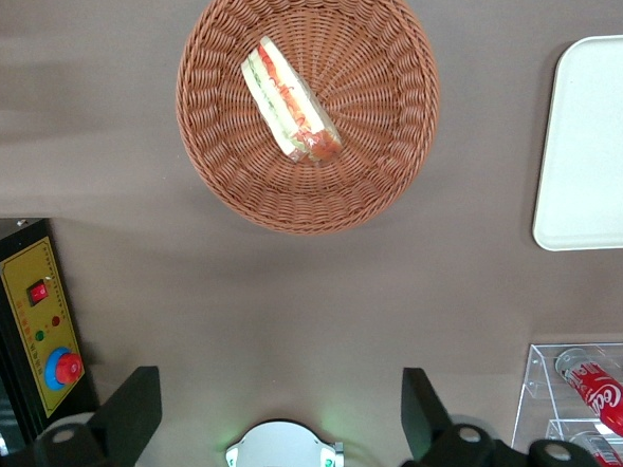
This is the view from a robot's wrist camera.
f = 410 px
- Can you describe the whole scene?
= A wrapped sandwich lies in a round wicker basket on a grey surface, with a white tray to the right. Below the tray is a clear container holding red drink cans, and at the left is a black control box with a yellow panel and a red button. Black gripper fingers reach in from the bottom edge, with a white rounded device between them.
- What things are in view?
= Wicker basket, wrapped sandwich, white tray, clear container, red drink cans, control box, white rounded device, gripper fingers
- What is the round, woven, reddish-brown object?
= It is a wicker basket.
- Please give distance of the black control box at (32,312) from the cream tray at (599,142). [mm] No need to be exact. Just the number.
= 755
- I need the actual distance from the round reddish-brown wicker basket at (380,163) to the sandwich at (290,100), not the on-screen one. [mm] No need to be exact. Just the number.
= 154
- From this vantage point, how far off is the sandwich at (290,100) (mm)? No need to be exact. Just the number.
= 409
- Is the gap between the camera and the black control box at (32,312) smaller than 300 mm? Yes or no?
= no
